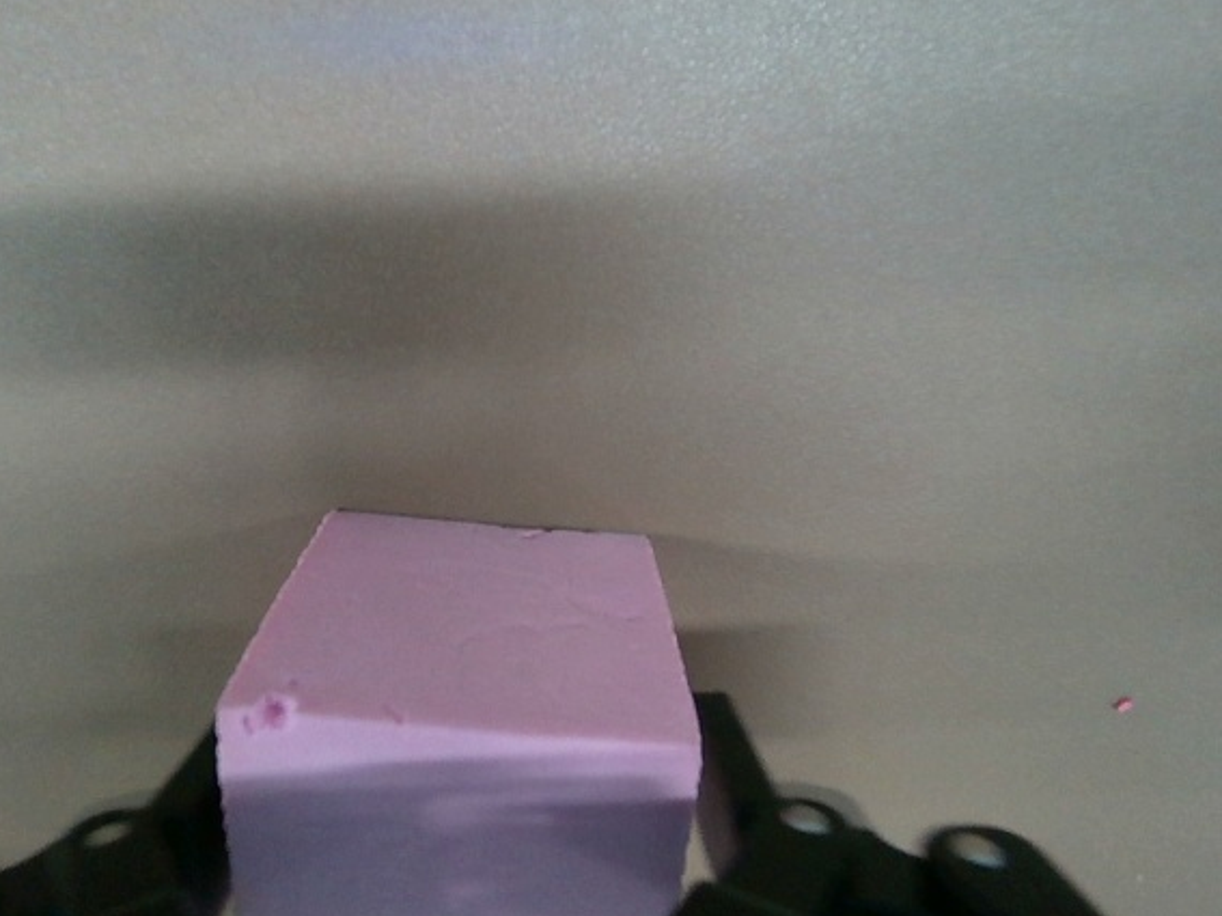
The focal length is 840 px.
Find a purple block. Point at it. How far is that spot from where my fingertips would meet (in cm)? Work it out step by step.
Where the fingertips would meet: at (482, 716), depth ≈ 16.4 cm
Purple block: at (457, 738), depth ≈ 10.1 cm
Forward = object depth − fingertip depth = 10.1 − 16.4 = -6.3 cm
Right of the fingertips ≈ 0.1 cm
Down from the fingertips ≈ -2.0 cm
Total distance = √(forward² + right² + down²) = √((-6.3)² + 0.1² + (-2.0)²) = 6.6 cm
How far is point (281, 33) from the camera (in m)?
0.131
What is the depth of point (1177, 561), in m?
0.155
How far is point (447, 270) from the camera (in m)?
0.142
